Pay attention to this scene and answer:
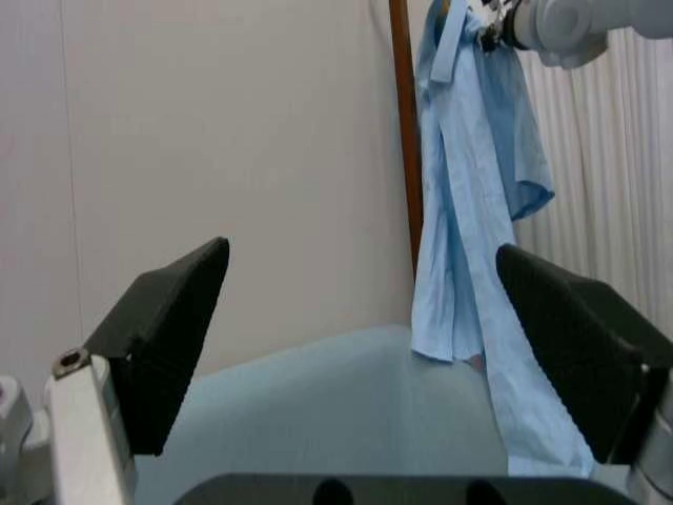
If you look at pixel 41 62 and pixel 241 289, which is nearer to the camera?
pixel 41 62

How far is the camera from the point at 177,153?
1.962ft

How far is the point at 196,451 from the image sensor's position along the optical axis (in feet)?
1.651

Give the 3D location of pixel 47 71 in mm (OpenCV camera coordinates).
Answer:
(-410, -198, 484)

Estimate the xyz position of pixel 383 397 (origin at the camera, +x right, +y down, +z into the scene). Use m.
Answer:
(0.107, 0.230, 0.736)

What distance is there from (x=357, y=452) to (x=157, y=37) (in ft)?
2.245

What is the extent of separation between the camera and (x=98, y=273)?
0.521m

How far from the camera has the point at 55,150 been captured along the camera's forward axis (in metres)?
0.488

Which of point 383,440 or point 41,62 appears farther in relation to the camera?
point 383,440

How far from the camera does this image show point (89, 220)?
20.28 inches

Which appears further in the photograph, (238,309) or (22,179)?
(238,309)

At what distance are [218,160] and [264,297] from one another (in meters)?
0.219

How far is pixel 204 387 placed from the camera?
54.0 centimetres

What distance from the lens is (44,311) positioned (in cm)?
47.7

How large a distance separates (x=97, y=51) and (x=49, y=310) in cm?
30.0

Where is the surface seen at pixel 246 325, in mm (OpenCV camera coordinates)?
(-170, 103, 666)

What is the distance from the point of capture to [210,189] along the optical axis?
63.4cm

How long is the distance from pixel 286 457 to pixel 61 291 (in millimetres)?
397

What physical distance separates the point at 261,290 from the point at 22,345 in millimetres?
361

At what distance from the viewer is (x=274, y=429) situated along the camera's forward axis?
0.580 metres

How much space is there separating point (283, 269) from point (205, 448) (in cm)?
29.9
